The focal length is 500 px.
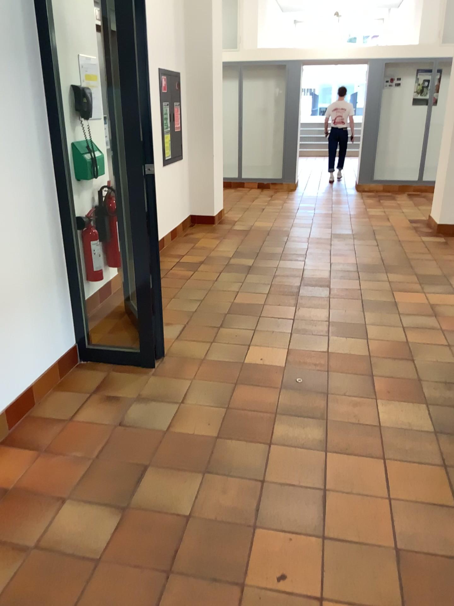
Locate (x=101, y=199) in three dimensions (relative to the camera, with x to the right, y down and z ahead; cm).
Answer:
(-91, -72, 369)

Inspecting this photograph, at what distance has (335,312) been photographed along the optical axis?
376 centimetres

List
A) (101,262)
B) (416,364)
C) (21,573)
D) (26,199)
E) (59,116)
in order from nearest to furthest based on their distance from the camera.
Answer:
(21,573) < (26,199) < (59,116) < (416,364) < (101,262)

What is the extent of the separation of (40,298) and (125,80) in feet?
3.86

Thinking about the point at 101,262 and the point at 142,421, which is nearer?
the point at 142,421

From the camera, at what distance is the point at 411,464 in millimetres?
2172

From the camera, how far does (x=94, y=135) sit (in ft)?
11.7

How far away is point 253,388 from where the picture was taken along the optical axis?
9.09 feet

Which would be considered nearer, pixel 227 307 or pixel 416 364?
pixel 416 364

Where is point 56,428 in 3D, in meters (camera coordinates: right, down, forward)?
(-0.82, 0.64, 2.42)

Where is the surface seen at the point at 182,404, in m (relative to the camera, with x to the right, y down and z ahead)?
(-0.23, 0.56, 2.61)

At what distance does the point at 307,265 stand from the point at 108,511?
10.9ft

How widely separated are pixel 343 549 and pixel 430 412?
1043 millimetres

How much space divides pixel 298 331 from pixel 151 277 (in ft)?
3.52

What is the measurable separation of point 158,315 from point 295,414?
4.36ft

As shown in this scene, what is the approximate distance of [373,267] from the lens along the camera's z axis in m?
4.73

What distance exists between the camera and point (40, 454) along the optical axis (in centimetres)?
224

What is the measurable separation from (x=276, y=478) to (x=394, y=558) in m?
0.54

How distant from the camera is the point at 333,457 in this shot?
7.30 ft

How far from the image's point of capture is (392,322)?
11.8 feet

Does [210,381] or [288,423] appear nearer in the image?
[288,423]

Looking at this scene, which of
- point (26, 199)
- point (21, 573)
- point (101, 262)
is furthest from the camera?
point (101, 262)

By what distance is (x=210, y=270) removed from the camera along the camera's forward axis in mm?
4680
